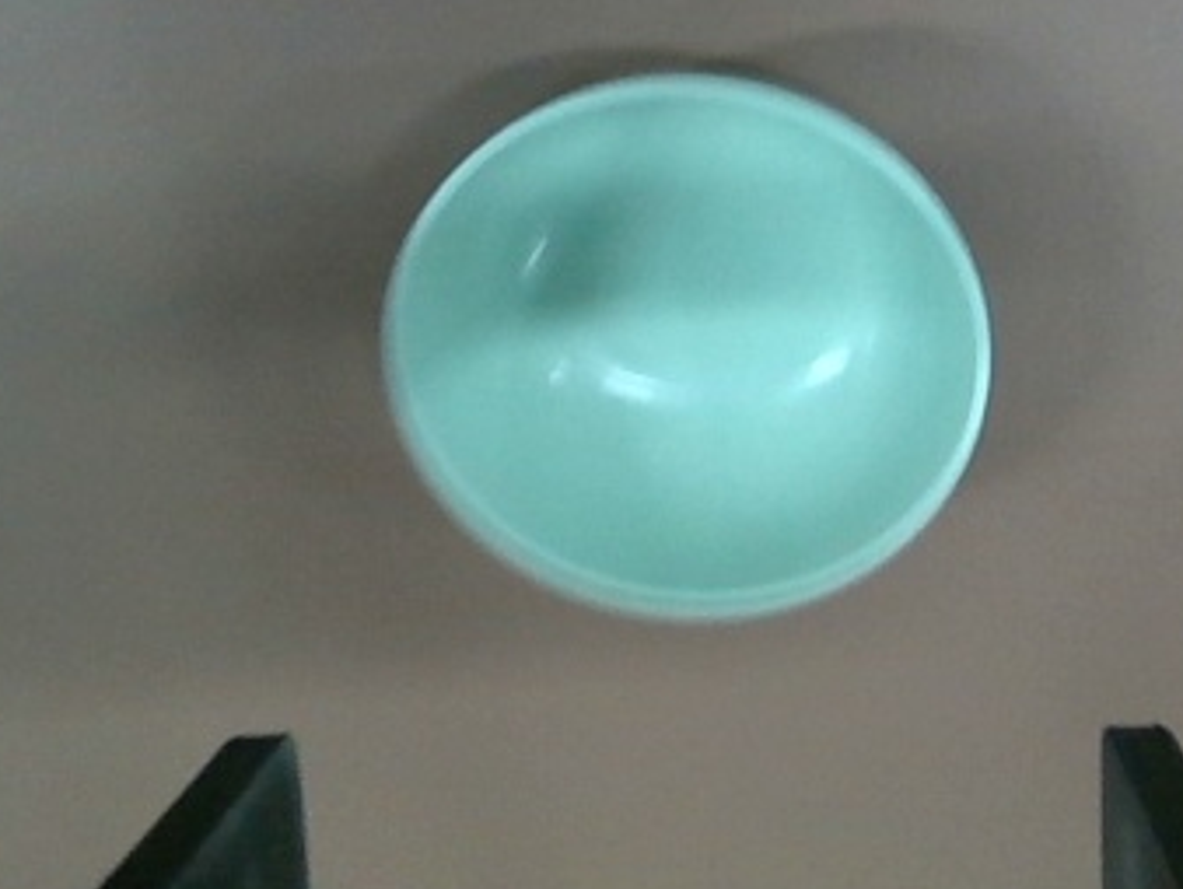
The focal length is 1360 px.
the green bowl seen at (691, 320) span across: 0.139 m
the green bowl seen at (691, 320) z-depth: 0.344 m
